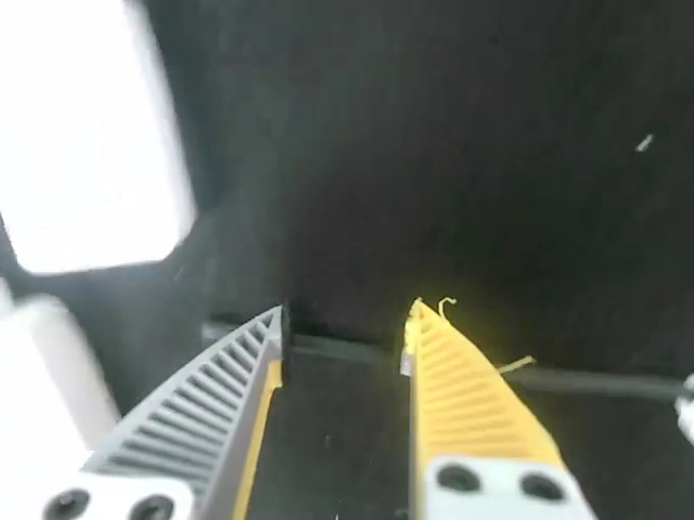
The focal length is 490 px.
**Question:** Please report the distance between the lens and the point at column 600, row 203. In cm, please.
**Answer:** 12.4 centimeters.

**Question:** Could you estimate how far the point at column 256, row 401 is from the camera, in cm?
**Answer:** 10.2 centimeters.

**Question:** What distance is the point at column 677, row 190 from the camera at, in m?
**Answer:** 0.124 meters.

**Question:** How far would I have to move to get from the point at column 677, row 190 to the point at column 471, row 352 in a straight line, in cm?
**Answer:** 6.9 centimeters.

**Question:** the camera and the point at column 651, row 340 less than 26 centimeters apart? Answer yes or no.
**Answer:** Yes.

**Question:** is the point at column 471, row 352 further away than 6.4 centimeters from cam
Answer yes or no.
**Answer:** Yes.

